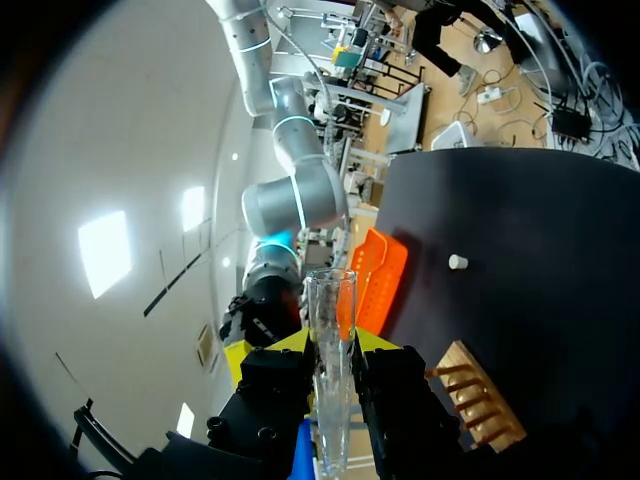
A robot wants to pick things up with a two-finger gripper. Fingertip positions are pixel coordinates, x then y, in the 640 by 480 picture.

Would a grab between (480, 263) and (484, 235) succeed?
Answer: No

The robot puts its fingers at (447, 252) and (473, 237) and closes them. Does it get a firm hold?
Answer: No

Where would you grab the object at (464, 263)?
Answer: [[459, 276], [464, 250]]

